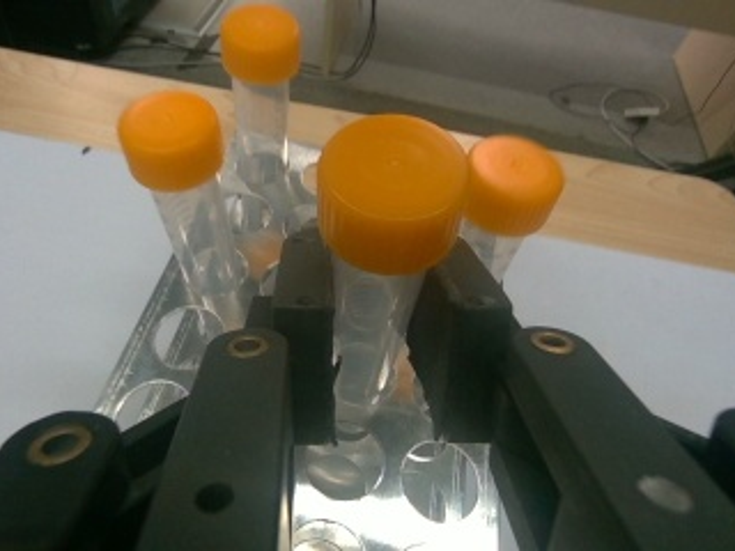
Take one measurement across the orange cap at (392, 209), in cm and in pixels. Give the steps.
Physical size ~ 2.1 cm
Edge pixels: (392, 115), (392, 274)
Apparent size = 274 - 115 = 159 px
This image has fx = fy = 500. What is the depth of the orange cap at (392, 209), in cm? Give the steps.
Depth = focal length * physical size / apparent size = 500 * 2.1 / 159 = 6.6 cm
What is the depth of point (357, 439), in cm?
12.0
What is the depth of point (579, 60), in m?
1.73
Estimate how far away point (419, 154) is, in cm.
6.2
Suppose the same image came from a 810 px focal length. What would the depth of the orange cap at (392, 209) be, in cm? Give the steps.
Depth = focal length * physical size / apparent size = 810 * 2.1 / 159 = 10.7 cm
